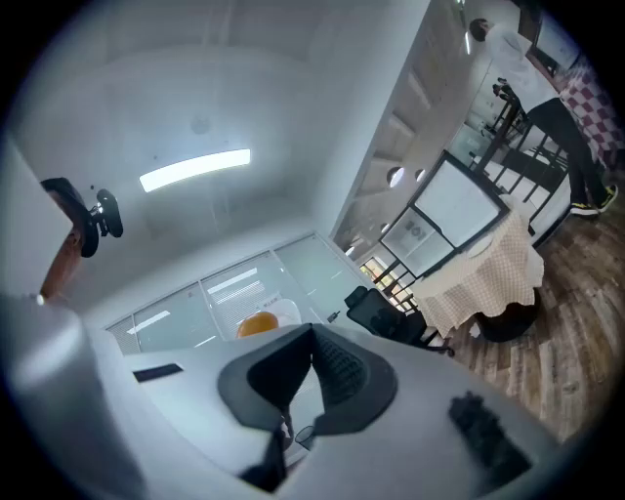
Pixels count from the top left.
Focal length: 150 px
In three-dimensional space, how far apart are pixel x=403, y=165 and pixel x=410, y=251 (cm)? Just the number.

298

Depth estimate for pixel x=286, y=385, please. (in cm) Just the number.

7

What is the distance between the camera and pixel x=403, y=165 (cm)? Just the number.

293

